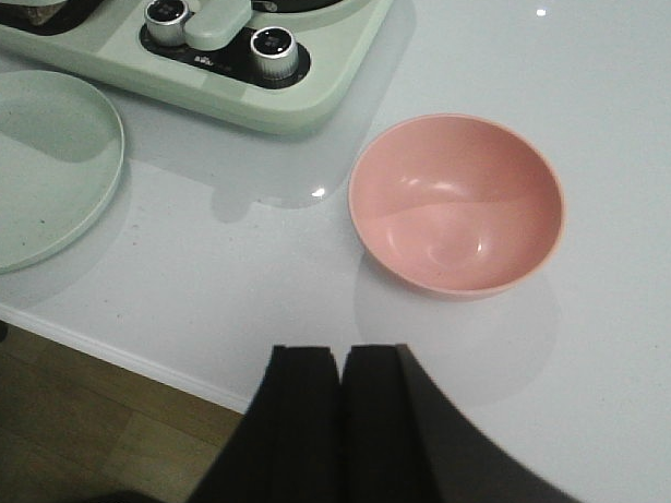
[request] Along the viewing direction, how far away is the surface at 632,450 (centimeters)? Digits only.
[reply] 32.6
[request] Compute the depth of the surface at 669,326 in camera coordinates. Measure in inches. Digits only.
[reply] 14.2
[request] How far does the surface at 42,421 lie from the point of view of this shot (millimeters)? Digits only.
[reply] 1151
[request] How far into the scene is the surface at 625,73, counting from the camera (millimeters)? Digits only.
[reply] 468
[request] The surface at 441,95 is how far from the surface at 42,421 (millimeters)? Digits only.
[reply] 1110
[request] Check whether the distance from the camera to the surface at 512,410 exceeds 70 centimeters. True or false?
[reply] false
